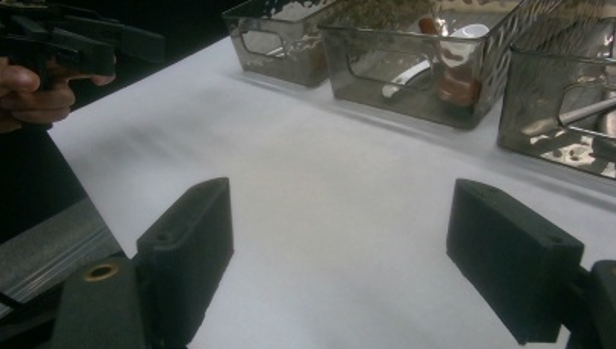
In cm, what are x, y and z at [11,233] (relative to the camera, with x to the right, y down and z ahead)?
(-112.3, 22.3, 125.4)

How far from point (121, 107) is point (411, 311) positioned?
0.460m

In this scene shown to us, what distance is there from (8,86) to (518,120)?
1.238 feet

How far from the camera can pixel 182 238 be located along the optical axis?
6.9cm

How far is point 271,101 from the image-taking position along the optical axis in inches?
15.14

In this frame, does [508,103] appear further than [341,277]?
Yes

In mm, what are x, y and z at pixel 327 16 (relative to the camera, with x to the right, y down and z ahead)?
(21, -168, 352)

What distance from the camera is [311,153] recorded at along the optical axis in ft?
0.971

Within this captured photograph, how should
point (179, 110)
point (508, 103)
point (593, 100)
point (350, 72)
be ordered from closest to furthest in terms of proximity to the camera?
1. point (593, 100)
2. point (508, 103)
3. point (350, 72)
4. point (179, 110)

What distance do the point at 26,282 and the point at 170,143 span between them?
1240 millimetres

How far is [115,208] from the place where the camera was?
0.298 meters

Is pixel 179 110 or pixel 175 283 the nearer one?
pixel 175 283

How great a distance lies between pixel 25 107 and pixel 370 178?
12.13 inches

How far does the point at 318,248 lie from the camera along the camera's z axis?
21.8 cm

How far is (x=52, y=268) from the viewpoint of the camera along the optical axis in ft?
3.908

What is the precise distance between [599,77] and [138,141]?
409 millimetres

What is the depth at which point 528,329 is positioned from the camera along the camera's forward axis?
0.217 ft

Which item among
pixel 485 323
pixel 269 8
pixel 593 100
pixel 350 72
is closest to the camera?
pixel 485 323

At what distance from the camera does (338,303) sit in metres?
0.187

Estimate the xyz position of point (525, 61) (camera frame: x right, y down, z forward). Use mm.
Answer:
(132, -69, 200)

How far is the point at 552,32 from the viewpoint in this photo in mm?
239

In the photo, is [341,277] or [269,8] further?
[269,8]

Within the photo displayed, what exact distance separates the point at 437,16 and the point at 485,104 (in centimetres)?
25.4
